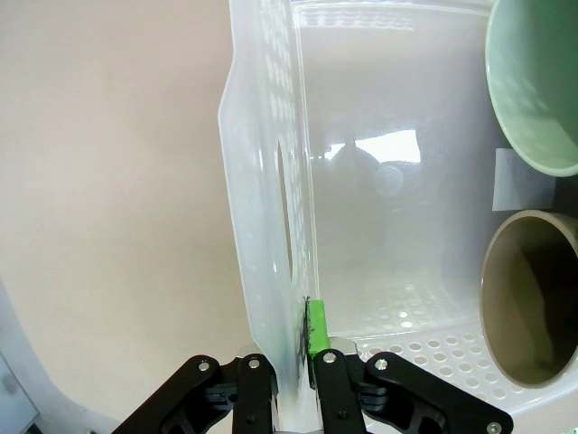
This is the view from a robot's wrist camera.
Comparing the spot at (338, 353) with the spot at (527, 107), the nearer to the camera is the spot at (338, 353).
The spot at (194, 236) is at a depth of 22 cm.
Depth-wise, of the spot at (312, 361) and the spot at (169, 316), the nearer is the spot at (312, 361).
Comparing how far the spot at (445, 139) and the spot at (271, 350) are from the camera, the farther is the spot at (445, 139).
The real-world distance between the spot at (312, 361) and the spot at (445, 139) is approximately 16 cm.
